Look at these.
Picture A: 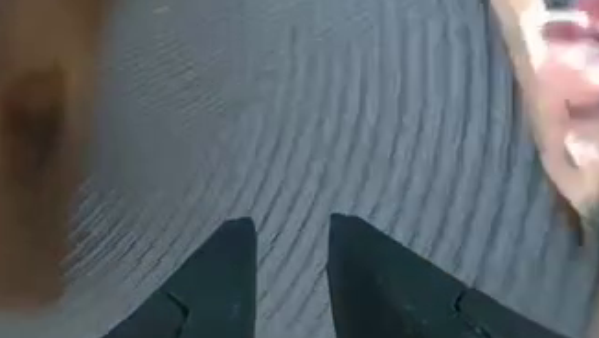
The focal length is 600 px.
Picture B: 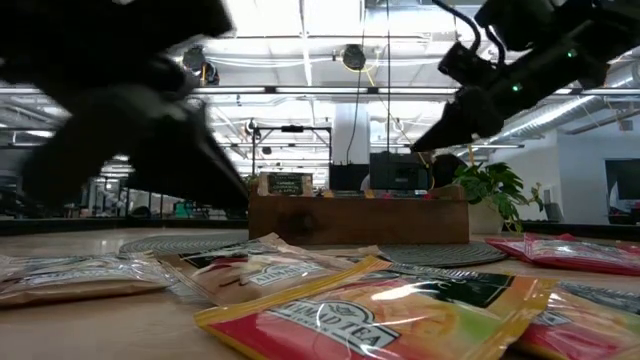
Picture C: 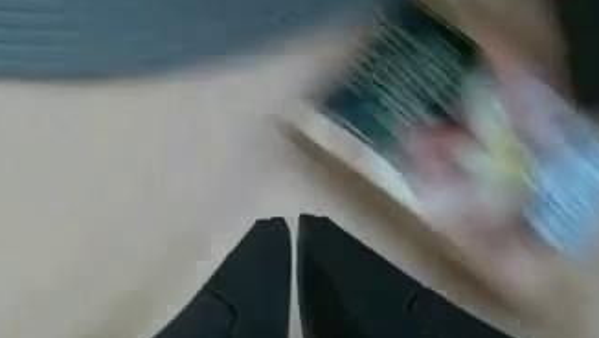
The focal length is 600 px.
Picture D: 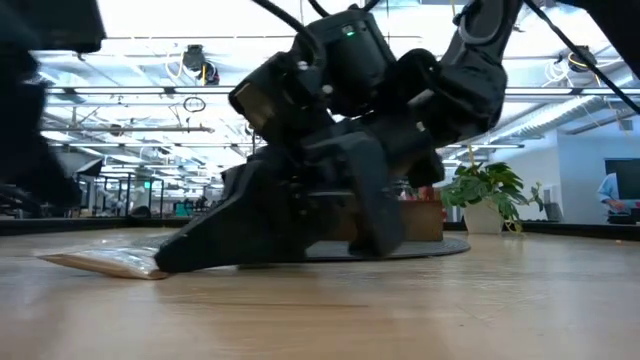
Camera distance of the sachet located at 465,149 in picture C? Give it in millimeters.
About 158 mm from the camera.

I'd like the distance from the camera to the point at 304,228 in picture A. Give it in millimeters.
It's roughly 150 mm from the lens.

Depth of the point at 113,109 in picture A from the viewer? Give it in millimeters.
Depth: 192 mm.

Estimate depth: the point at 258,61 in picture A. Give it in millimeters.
176 mm.

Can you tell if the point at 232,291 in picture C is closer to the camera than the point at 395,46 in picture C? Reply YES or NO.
YES

